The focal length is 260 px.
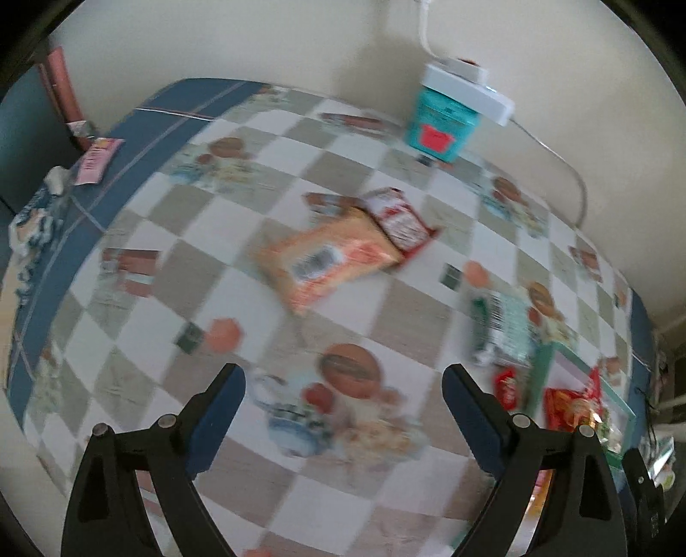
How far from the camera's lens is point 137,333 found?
0.181m

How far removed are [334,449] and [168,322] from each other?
171 millimetres

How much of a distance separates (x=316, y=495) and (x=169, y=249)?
25.3 centimetres

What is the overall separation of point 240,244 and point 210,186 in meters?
0.092

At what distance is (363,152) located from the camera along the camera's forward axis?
11.57 inches

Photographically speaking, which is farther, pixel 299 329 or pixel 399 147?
pixel 399 147

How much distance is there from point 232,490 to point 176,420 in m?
0.143

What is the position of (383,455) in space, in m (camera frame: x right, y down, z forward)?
(0.033, 0.124, 0.175)

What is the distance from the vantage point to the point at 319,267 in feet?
0.622

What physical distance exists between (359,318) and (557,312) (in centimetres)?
25.5

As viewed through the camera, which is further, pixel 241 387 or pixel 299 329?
pixel 299 329

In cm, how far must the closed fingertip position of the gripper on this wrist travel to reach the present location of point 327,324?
8.0

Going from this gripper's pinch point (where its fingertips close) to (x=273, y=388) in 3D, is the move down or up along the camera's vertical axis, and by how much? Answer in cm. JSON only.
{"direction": "down", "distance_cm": 3.6}

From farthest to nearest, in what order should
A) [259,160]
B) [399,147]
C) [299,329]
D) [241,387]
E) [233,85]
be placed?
1. [233,85]
2. [399,147]
3. [259,160]
4. [299,329]
5. [241,387]

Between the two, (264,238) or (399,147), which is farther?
(399,147)

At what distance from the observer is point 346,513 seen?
0.501 feet

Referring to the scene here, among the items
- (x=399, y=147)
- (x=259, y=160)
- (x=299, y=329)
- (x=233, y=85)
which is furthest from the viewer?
(x=233, y=85)

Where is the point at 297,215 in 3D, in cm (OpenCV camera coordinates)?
(-4.2, -7.6, 24.4)

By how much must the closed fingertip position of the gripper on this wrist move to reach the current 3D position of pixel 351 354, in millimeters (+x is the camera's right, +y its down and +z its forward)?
(8, 12, 72)

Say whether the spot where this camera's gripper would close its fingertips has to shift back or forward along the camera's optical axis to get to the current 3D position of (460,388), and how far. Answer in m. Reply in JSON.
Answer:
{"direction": "back", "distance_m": 0.041}

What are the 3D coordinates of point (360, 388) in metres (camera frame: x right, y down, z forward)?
(0.015, 0.072, 0.194)

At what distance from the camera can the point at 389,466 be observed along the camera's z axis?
0.563 feet

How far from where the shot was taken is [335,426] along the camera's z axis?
18.0 cm

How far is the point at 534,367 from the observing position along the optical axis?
0.214m

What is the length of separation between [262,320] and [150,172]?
0.862 feet

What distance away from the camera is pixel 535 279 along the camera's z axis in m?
0.257

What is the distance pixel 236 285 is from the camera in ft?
0.691
